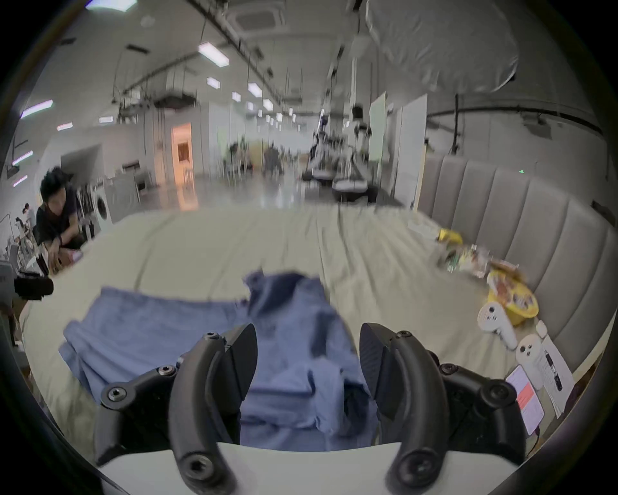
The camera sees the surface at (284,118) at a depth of 565cm.
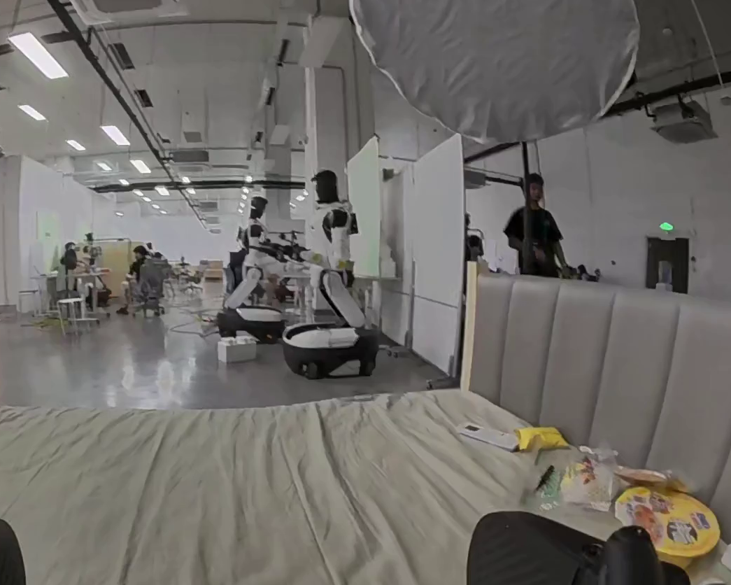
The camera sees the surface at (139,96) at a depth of 632cm.
